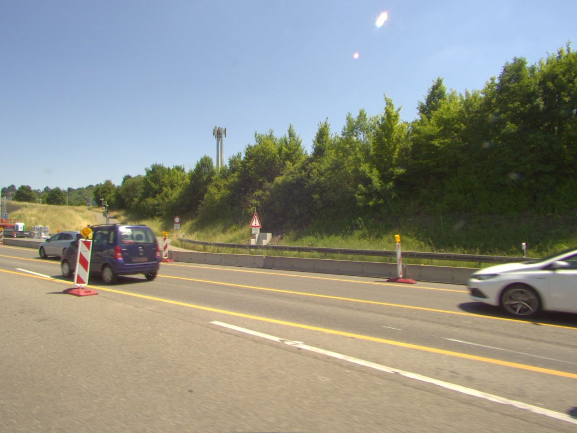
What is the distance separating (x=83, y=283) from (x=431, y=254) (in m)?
14.7

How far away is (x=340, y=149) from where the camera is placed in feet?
88.7

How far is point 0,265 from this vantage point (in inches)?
534

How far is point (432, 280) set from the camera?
40.6 feet

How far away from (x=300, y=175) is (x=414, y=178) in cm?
927

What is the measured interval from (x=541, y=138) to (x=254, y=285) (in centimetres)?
1804

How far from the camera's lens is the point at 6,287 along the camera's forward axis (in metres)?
8.54

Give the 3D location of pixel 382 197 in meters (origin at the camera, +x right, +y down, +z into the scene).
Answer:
(7.05, -1.33, 27.31)

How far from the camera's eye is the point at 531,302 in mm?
7194

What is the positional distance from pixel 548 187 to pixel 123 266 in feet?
72.9

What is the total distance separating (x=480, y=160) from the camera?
2287cm

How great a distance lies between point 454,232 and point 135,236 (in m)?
18.2

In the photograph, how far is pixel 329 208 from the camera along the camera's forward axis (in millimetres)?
28806

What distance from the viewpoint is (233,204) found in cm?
4536

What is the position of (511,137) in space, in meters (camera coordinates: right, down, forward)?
(12.54, -4.29, 20.92)

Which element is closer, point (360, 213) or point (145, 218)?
point (360, 213)

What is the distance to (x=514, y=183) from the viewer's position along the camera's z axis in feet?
68.5

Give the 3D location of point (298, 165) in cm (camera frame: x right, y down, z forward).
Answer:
(85, -439, 3205)

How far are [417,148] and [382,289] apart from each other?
1929 cm

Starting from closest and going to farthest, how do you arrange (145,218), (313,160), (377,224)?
(377,224) < (313,160) < (145,218)

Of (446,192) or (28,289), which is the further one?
(446,192)

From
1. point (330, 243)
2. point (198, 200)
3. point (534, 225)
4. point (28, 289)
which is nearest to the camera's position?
point (28, 289)

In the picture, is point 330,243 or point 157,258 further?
point 330,243
